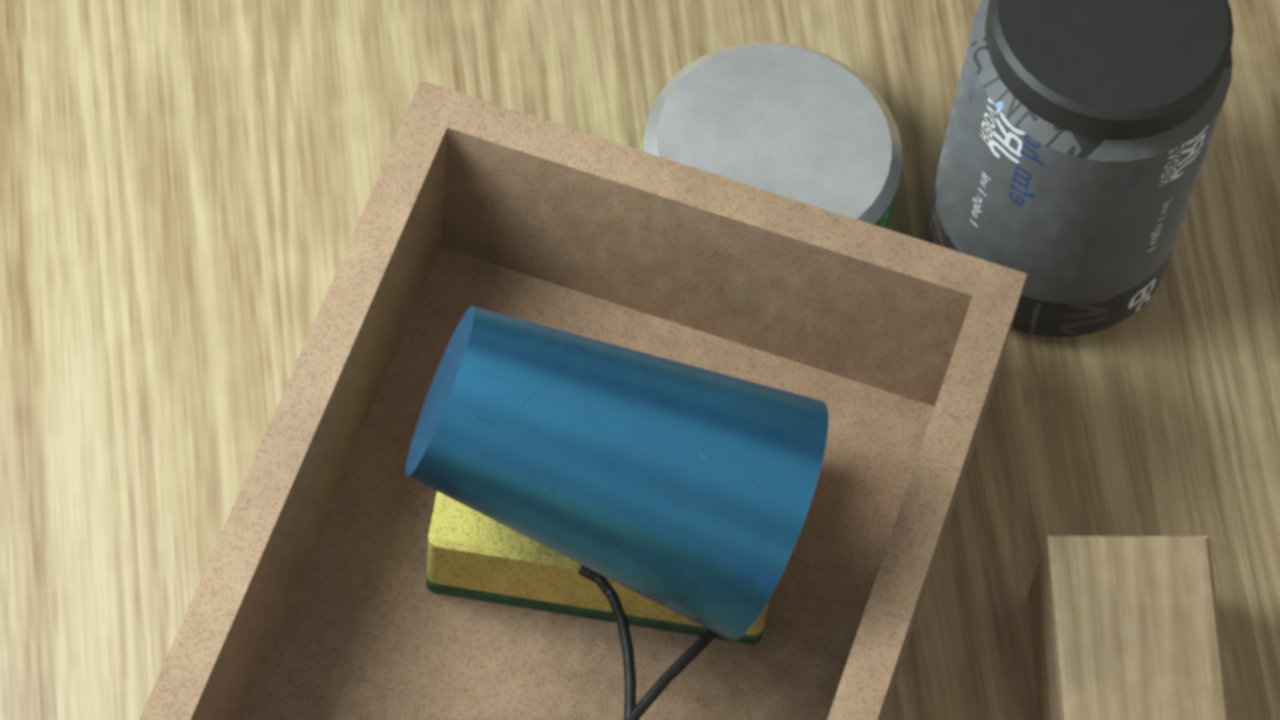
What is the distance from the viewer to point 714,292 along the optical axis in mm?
1307

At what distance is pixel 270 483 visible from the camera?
1210 millimetres

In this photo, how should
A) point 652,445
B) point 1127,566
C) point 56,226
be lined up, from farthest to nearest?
point 56,226 → point 1127,566 → point 652,445

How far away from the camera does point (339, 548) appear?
1281mm

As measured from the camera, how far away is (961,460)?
1.230 metres

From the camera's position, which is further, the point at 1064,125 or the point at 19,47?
the point at 19,47

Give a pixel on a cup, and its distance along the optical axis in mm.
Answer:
[625,462], 1174 mm

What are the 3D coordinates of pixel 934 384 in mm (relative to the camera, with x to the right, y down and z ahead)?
(95, 8, 1310)

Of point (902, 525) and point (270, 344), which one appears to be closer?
point (902, 525)

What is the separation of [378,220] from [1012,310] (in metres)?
0.198

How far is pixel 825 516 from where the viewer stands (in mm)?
1299

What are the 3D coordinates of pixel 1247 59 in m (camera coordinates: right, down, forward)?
(0.209, -0.103, 1.402)

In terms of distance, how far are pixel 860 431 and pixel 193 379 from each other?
0.216 metres

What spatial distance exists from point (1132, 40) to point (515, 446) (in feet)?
0.762

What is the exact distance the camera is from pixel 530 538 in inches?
47.29

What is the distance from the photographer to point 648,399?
118.1 cm

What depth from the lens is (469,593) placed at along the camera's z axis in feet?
4.170

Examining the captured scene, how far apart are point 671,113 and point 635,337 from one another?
2.93 inches
